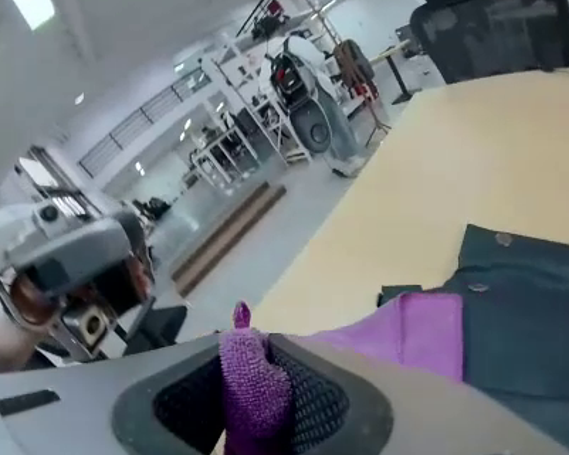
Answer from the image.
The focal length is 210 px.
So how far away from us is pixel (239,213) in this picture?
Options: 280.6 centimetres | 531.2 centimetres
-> 280.6 centimetres
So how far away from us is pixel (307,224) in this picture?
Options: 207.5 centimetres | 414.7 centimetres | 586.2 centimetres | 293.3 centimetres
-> 207.5 centimetres
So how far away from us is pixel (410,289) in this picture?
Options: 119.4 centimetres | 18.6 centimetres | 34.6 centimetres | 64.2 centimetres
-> 18.6 centimetres
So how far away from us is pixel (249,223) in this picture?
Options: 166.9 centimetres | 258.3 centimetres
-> 258.3 centimetres
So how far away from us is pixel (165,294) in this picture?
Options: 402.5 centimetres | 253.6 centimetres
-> 253.6 centimetres
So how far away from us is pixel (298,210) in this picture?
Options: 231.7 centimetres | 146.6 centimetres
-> 231.7 centimetres
